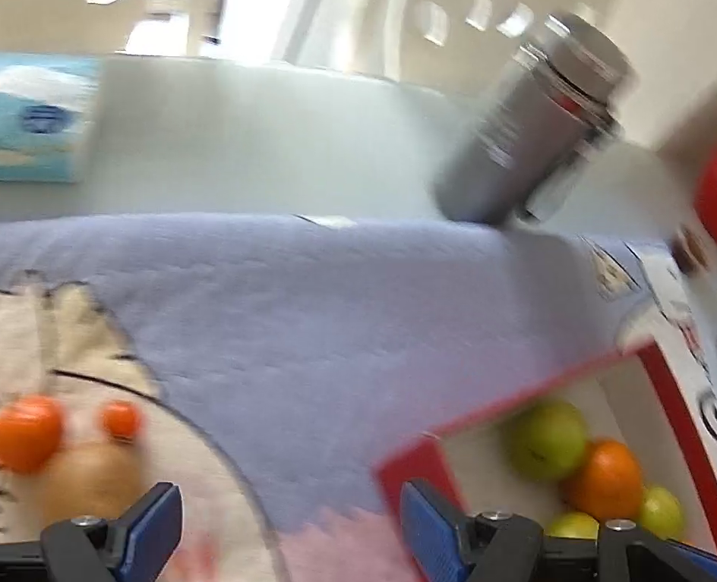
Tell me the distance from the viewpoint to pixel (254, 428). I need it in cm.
29.0 cm

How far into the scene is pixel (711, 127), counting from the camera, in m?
0.671 m

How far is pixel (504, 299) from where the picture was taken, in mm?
398 mm

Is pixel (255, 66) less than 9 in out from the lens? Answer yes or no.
no

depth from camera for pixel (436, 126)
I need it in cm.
52.5 cm

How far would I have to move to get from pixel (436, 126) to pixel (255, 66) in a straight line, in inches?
6.9 in

